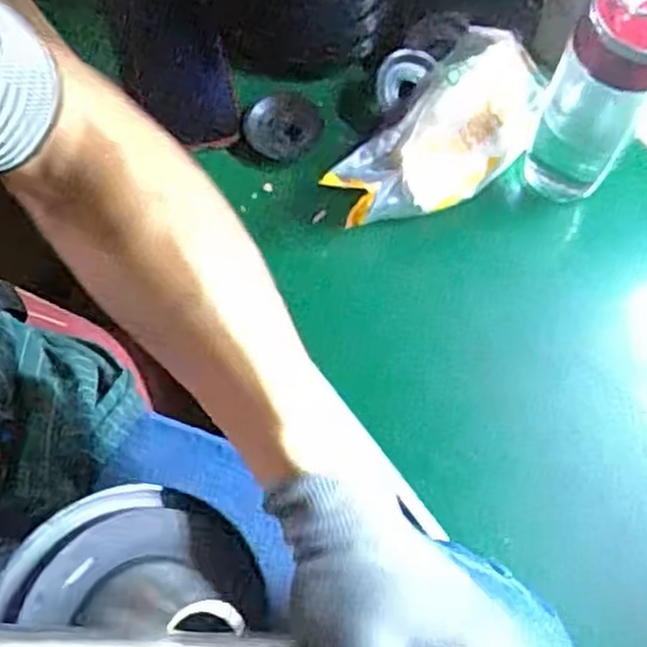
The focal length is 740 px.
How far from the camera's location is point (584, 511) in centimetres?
52.2

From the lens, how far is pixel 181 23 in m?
0.631

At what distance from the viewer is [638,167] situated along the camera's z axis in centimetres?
58.1

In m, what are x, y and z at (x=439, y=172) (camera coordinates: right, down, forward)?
(0.086, -0.112, 0.551)

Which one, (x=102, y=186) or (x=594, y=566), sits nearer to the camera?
(x=102, y=186)

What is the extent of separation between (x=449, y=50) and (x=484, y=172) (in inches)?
4.17

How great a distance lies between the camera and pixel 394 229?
1.852 ft

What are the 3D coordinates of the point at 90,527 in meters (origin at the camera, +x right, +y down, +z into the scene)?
(-0.096, 0.084, 0.303)

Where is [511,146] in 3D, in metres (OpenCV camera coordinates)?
(0.148, -0.139, 0.584)

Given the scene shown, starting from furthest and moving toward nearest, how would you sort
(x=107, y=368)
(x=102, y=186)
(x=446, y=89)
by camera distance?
(x=446, y=89) > (x=107, y=368) > (x=102, y=186)

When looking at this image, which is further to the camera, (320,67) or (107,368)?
(320,67)

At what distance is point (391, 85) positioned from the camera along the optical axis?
0.586m

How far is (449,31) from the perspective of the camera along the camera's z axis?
0.592 meters

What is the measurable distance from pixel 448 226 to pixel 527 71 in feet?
0.526

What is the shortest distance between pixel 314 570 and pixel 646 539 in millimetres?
328

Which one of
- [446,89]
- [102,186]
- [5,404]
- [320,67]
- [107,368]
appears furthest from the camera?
[320,67]

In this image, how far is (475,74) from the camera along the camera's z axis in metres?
0.562

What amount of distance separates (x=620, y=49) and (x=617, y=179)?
15.1 cm

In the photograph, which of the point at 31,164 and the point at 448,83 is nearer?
the point at 31,164

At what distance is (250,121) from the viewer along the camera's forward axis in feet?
1.951

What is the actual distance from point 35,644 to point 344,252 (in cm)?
39.6

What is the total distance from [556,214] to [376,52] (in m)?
0.205

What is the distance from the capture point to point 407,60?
59.5 centimetres
